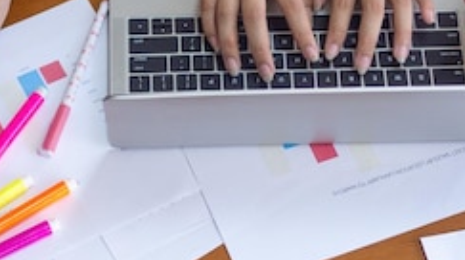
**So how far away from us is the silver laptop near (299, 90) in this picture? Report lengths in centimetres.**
101.7 cm

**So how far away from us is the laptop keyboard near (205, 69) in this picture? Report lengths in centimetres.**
108.2 cm

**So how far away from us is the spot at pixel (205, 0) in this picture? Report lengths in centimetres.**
109.9 cm

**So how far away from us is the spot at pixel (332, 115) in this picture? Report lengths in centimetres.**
104.8 cm

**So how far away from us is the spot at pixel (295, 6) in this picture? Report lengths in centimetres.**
108.7 cm

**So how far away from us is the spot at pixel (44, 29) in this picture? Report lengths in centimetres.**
113.1 cm

